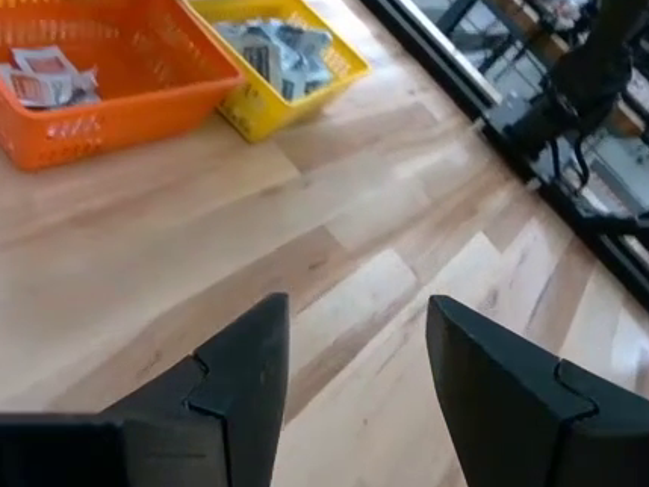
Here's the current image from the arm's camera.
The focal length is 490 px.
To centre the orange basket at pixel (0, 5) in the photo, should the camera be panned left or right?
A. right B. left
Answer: B
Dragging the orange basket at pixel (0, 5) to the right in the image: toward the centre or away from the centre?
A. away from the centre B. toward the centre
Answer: B
